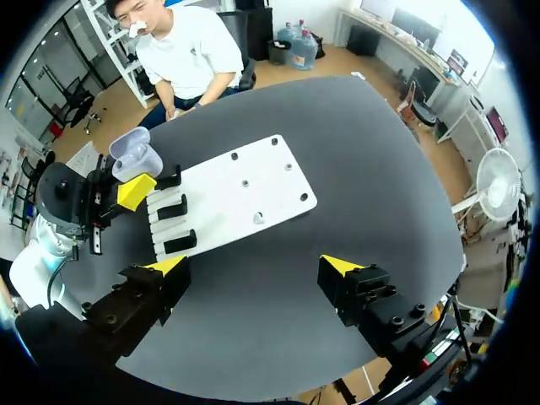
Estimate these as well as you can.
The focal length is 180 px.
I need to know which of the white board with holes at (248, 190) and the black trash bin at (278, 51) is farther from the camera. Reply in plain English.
The black trash bin, I'd say.
